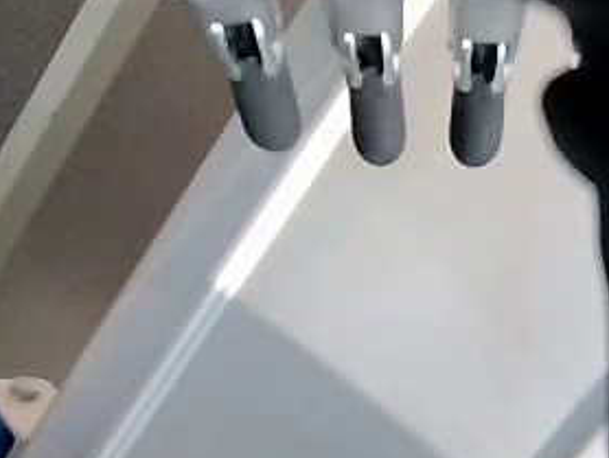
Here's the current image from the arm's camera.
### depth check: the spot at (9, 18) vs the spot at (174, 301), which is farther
The spot at (9, 18)

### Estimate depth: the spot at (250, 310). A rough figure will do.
10 inches

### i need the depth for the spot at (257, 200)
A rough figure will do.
10 inches

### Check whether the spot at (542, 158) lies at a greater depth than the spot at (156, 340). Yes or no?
No

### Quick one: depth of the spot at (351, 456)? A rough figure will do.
8 inches

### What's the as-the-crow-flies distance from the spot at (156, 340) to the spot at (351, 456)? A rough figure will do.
4 inches

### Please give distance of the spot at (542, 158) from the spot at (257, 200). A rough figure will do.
4 inches

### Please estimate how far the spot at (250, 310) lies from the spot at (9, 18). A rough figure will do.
20 inches

